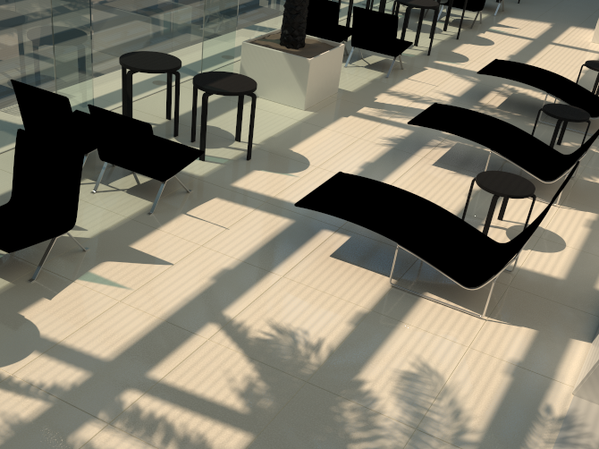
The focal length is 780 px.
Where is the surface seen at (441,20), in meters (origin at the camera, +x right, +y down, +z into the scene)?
(2.68, -3.83, 15.68)

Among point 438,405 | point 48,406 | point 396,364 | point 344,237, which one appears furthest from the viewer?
point 344,237

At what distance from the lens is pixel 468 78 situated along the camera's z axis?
1241 centimetres

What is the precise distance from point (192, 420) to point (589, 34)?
13671mm

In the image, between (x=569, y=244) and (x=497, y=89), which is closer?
(x=569, y=244)

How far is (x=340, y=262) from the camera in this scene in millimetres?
6900

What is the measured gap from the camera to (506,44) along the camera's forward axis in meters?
14.6

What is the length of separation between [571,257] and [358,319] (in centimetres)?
255

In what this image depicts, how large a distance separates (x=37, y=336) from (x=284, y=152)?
13.9 feet

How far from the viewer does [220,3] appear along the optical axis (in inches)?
415

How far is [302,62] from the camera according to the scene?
33.0 feet

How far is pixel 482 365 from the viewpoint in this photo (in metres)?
5.78

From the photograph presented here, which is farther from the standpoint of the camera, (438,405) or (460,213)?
(460,213)

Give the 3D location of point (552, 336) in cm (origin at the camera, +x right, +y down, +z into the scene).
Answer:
(202, 90, 624)

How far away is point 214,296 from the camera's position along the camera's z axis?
6.17 meters

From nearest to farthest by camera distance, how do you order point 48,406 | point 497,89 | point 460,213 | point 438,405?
point 48,406, point 438,405, point 460,213, point 497,89

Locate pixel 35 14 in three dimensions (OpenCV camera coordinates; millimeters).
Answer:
(-2638, -2067, 8016)

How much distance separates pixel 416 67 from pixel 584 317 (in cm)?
686

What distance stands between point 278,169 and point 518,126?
12.6 feet

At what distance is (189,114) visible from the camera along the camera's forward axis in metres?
9.71

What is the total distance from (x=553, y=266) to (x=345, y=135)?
3310 millimetres

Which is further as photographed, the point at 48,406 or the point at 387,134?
the point at 387,134

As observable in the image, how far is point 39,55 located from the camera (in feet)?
27.0
